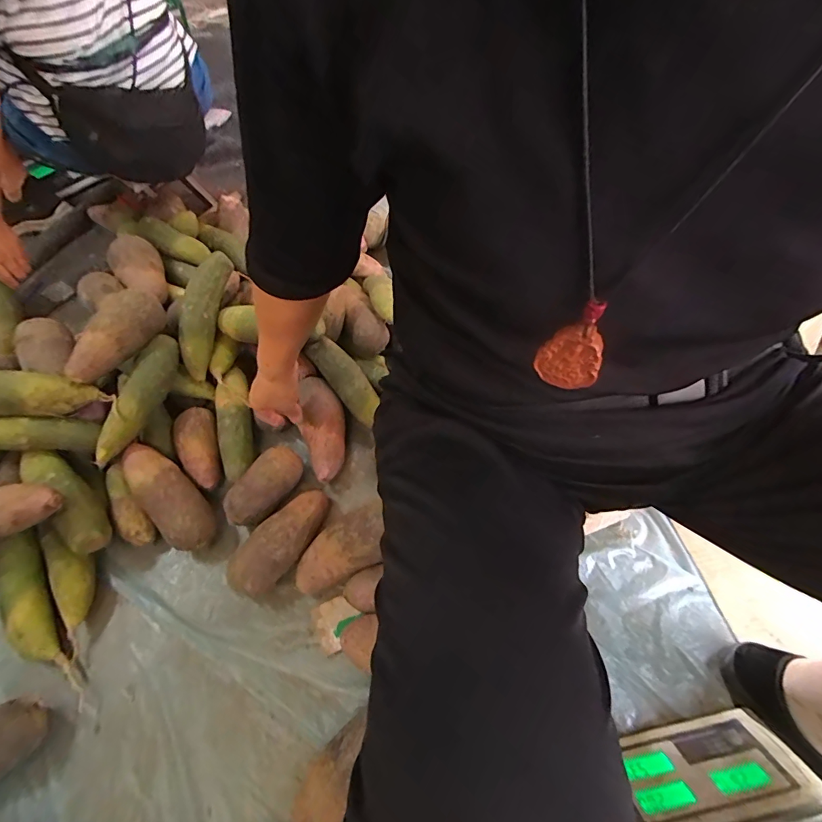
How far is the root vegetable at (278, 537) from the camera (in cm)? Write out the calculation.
Edge pixels: (323, 492), (235, 591)
Physical size: about 18.9 cm
Size in the image = sqrt((323 - 235)^2 + (591 - 492)^2) = 132 px
Focal length: about 420 px
Depth = focal length * physical size / size in the image = 420 * 18.9 / 132 = 60.1 cm
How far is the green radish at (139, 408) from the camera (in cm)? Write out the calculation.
Edge pixels: (175, 340), (97, 465)
Physical size: about 21.9 cm
Size in the image = sqrt((175 - 97)^2 + (465 - 340)^2) = 147 px
Depth = focal length * physical size / size in the image = 420 * 21.9 / 147 = 62.6 cm
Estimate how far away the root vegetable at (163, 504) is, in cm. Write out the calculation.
Edge pixels: (131, 445), (206, 547)
Physical size: about 18.1 cm
Size in the image = sqrt((206 - 131)^2 + (547 - 445)^2) = 127 px
Depth = focal length * physical size / size in the image = 420 * 18.1 / 127 = 59.9 cm
